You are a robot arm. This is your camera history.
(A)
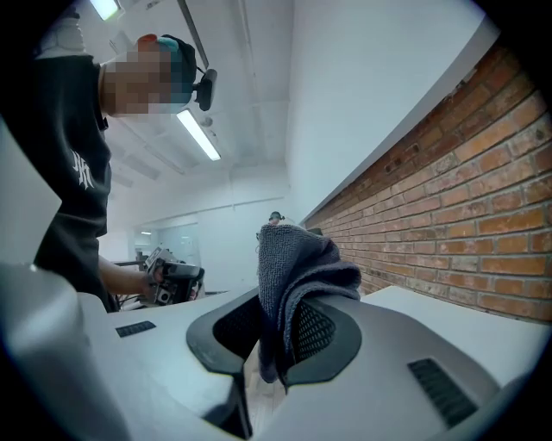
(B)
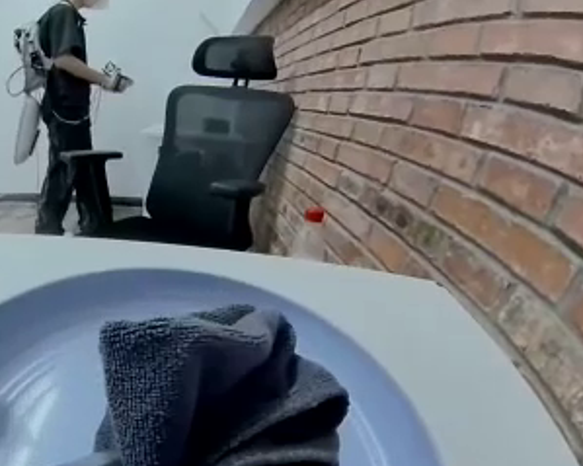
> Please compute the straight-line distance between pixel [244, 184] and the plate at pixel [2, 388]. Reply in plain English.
roughly 0.70 m
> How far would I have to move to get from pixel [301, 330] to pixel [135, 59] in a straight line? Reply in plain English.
I'd say 2.50 m.
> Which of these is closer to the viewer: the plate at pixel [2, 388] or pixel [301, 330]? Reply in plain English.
Looks like the plate at pixel [2, 388].
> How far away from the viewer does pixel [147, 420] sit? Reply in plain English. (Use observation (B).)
About 0.06 m.
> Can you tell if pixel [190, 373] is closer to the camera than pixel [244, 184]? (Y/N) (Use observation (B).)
Y
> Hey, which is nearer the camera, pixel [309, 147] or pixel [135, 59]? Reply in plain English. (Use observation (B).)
pixel [309, 147]
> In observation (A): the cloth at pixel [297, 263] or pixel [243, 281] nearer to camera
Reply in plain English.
The cloth at pixel [297, 263] is nearer.
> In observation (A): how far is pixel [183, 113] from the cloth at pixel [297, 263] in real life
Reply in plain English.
That's roughly 2.16 m.
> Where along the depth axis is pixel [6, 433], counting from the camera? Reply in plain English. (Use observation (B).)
Roughly 0.07 m from the viewpoint.
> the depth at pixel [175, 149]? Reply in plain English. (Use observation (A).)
About 2.20 m.
